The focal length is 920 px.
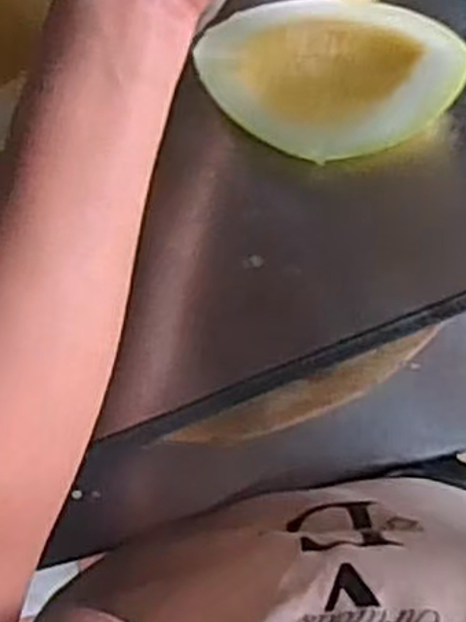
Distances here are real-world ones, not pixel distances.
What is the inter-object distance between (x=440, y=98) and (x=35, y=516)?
22.3 cm

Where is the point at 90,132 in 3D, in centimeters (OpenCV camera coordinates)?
(-5.0, -6.2, 31.6)

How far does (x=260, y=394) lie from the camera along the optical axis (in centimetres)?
40.9

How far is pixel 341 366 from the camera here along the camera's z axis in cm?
41.1

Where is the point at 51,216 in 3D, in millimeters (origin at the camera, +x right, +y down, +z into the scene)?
(-63, -33, 315)

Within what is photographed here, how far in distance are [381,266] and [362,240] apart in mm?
17

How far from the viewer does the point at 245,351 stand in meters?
0.477

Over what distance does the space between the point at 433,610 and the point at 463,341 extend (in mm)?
155

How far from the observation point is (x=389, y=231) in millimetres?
474

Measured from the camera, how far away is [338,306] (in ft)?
1.574

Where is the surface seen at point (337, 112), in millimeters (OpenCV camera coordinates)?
(43, -83, 377)

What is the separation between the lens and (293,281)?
479 mm

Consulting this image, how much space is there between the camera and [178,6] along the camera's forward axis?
1.047 feet

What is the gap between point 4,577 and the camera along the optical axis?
1.062 ft

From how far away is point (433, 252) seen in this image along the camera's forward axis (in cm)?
47.2
